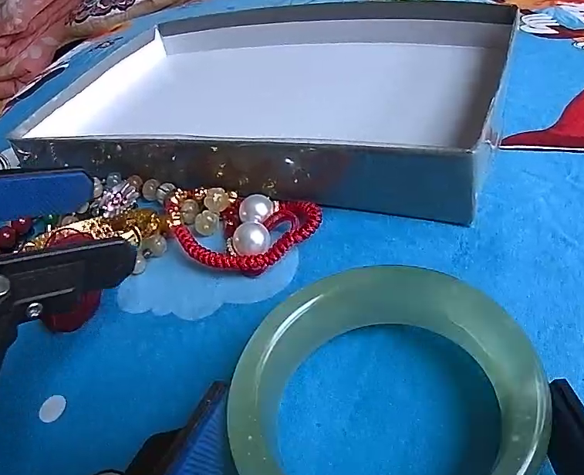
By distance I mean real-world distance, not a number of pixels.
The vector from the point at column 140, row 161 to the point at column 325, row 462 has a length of 16 cm.
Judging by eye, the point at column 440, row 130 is 20 cm from the camera.
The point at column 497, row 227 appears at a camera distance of 16 cm.
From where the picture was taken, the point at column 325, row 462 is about 11 cm away.
